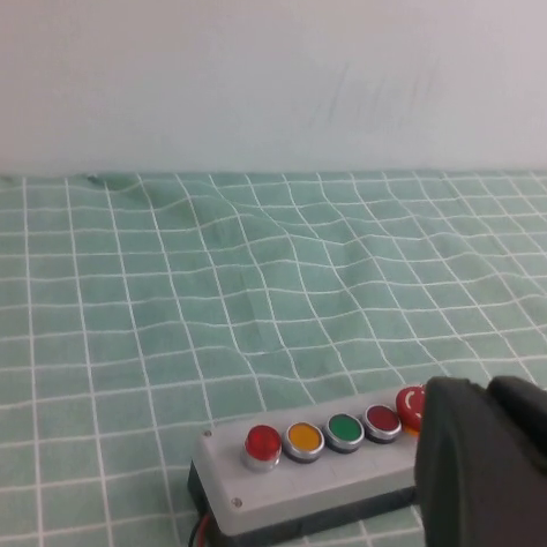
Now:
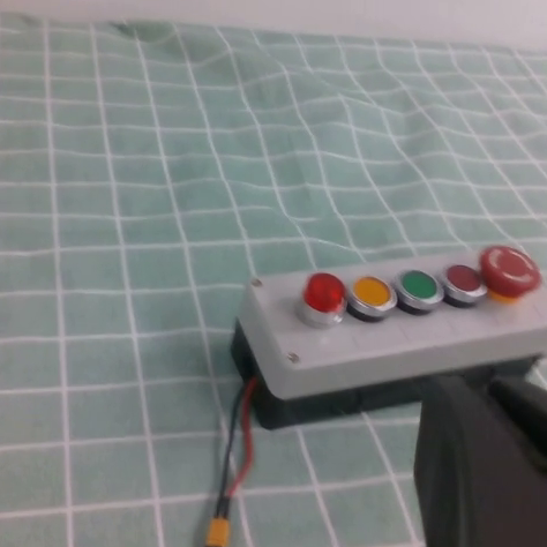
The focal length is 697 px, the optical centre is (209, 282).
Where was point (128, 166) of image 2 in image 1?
[98, 314]
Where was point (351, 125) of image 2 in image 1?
[296, 260]
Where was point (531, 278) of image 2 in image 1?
hidden
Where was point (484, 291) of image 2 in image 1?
[400, 428]
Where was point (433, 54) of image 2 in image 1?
[369, 184]
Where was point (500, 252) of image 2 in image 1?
[413, 393]
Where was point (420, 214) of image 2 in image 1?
[357, 341]
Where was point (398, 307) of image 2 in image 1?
[329, 448]
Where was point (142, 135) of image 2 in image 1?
[111, 283]
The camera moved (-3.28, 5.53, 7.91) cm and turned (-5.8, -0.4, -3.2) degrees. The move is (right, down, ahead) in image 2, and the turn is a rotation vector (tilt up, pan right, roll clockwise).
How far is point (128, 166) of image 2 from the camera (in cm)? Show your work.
In image 1: (98, 314)
Lens distortion: small
With the camera's turn undone = (98, 314) rotated by (5.8, 0.4, 3.2) degrees = (103, 237)
Parallax in y = 237 - 166 = 71 px
Pixels from centre = 237 - 282 = -45 px
Depth = (focal length · move down - pixels from centre · move ahead) / parallax = (697 · 5.53 - (-45) · 7.91) / 71 = (3854.41 - (-355.95)) / 71 = 4210.36 / 71 = 59.3 cm
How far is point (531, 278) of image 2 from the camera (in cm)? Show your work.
In image 1: hidden, so can't triangulate
Depth by eye ≈ 42.9 cm
